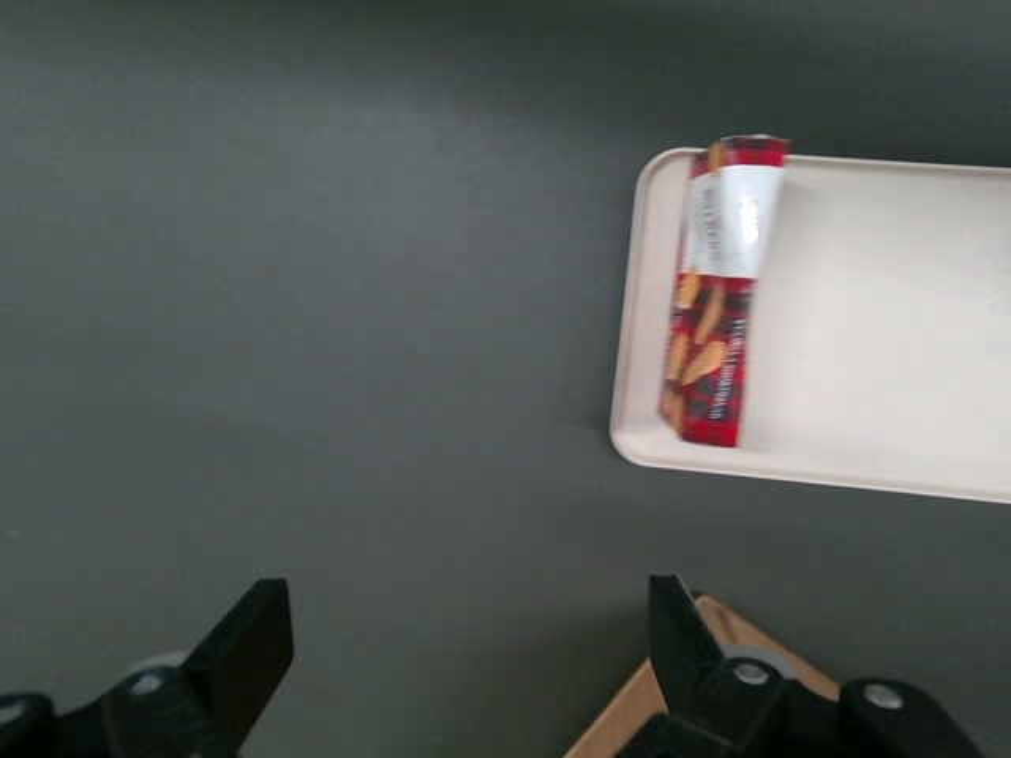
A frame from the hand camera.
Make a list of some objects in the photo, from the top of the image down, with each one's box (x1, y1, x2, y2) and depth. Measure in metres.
1. red snack bar: [660, 136, 788, 447]; 0.399 m
2. white plastic tray: [611, 148, 1011, 502]; 0.505 m

